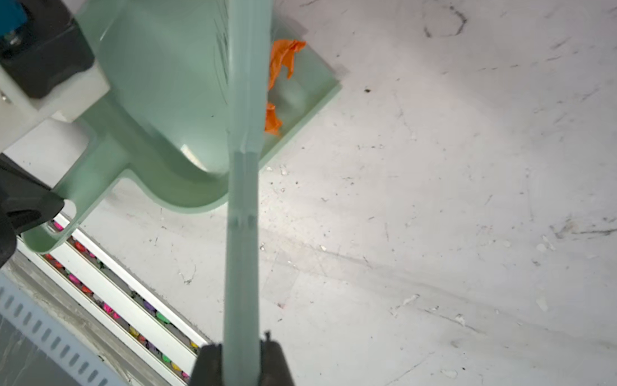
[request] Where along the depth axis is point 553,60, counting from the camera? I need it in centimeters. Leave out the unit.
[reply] 22.4
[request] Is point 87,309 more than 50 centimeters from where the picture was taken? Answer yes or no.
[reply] No.
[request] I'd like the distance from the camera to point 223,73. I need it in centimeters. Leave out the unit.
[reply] 23.1
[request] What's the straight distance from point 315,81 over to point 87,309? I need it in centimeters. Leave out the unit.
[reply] 26.3
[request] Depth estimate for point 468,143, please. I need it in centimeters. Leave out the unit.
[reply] 24.2
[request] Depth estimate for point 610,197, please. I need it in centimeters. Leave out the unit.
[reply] 24.9
